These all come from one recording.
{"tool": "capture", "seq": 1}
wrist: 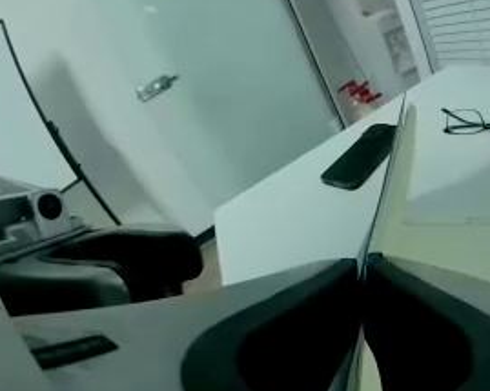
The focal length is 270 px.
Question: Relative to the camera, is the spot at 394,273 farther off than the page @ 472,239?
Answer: No

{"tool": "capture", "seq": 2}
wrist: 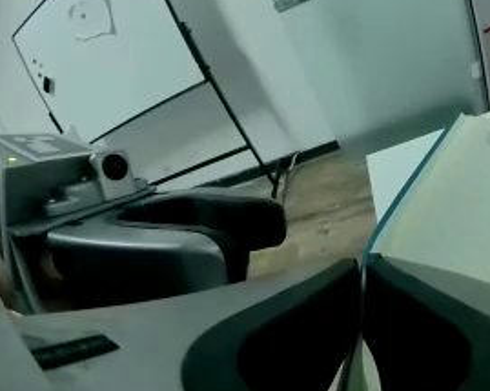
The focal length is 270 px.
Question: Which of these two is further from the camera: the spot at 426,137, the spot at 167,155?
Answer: The spot at 167,155

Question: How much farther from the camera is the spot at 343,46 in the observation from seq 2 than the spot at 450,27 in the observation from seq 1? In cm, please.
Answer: 69.2 cm

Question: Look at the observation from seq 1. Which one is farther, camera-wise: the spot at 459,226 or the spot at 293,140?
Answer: The spot at 293,140

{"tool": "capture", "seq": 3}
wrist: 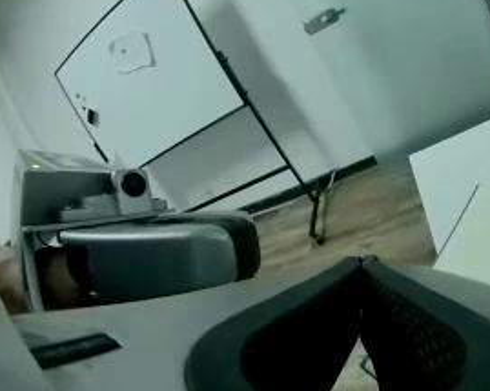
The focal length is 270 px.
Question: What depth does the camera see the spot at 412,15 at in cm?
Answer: 88.5 cm

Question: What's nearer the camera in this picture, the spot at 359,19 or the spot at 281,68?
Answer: The spot at 359,19

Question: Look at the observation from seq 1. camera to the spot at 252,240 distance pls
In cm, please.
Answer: 38.1 cm

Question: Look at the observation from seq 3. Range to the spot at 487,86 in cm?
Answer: 92.0 cm

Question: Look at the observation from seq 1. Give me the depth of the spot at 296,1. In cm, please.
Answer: 124.2 cm

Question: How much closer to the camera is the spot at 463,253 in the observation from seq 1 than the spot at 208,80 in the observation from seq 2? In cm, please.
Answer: 120.3 cm

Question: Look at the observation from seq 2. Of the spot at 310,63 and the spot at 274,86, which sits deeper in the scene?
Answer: The spot at 274,86

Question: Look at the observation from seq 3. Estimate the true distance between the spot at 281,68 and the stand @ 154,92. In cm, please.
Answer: 75.5 cm

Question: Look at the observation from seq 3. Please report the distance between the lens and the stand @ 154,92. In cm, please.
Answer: 160.2 cm

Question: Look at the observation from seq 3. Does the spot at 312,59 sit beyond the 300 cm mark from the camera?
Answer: No

